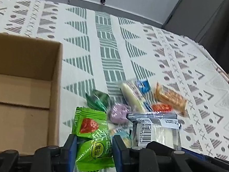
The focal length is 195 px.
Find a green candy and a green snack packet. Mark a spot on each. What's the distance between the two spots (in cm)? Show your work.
Green candy: pixel (97, 99), depth ≈ 35.5 cm
Green snack packet: pixel (93, 138), depth ≈ 14.3 cm
Gap in the image plane ≈ 2.3 cm
Depth gap = 35.5 - 14.3 = 21.2 cm
Distance = √(gap in the image plane² + depth gap²) = √(2.3² + 21.2²) = 21.3 cm
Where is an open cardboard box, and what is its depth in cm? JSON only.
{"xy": [3, 91], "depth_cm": 32.0}
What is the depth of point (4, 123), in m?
0.286
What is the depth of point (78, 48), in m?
0.479
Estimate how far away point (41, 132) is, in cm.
29.9
